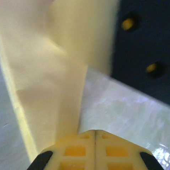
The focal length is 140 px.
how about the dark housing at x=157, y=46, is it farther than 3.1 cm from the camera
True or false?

true

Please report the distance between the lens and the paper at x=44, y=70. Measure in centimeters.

That's 7.4 cm.

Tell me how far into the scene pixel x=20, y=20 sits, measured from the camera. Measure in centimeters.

Somewhere near 6.4 cm.

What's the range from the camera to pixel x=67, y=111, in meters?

It's 0.088 m away.

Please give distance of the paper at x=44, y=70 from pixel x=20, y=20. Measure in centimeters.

~2.5 cm

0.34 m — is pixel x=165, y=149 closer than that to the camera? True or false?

true

